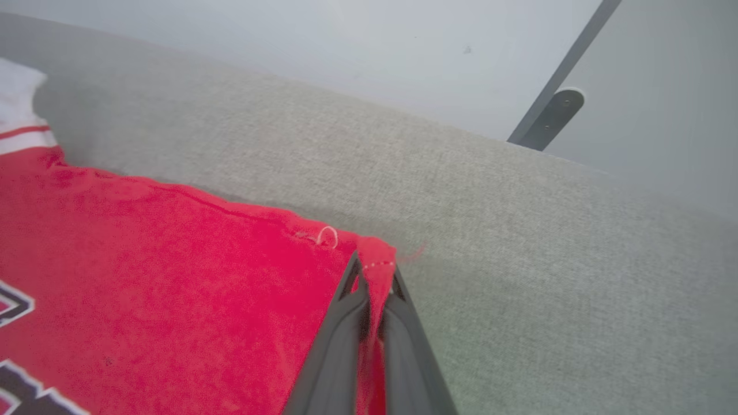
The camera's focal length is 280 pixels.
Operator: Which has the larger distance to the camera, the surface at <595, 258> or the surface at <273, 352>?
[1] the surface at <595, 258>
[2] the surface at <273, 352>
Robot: 1
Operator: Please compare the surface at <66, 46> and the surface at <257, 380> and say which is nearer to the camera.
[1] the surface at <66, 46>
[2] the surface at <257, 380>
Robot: 2
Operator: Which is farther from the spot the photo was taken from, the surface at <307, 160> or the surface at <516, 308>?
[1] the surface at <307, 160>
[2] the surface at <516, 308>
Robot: 1
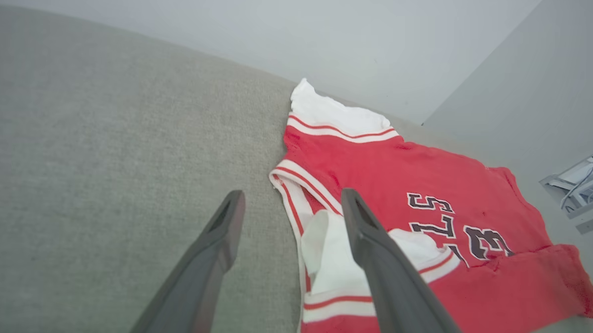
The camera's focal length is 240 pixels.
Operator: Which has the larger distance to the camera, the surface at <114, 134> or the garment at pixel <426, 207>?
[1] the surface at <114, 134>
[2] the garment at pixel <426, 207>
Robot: 2
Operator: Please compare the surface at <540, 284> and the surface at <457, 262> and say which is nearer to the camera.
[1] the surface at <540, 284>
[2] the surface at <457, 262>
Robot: 2
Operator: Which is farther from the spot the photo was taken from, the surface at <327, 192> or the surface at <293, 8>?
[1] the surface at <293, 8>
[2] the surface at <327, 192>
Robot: 1
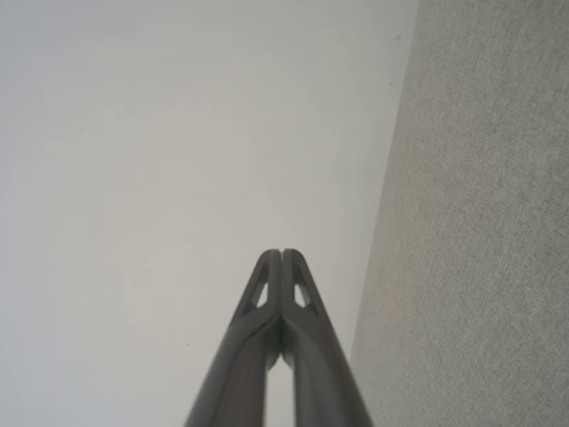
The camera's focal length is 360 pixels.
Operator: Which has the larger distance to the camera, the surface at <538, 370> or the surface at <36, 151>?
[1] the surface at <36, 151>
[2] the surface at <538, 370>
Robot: 1
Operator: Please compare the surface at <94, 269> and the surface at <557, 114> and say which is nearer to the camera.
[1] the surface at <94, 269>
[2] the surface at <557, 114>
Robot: 2
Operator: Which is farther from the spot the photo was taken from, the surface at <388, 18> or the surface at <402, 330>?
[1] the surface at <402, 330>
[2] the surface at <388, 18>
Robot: 2
